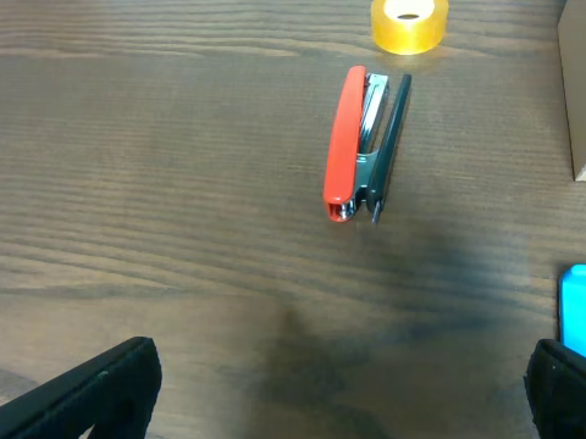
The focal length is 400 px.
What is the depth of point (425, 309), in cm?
18.5
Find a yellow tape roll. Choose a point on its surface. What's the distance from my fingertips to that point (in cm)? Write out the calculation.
Where the fingertips would meet: at (335, 360), depth ≈ 9.5 cm
Yellow tape roll: at (408, 20), depth ≈ 25.4 cm
Ahead = object depth - fingertip depth = 25.4 - 9.5 = 15.9 cm
Right of the fingertips ≈ 4.5 cm
Down from the fingertips ≈ -16.3 cm
Total distance = √(ahead² + right² + down²) = √(15.9² + 4.5² + (-16.3)²) = 23.2 cm
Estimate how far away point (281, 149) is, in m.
0.243
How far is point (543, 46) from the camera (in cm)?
26.5
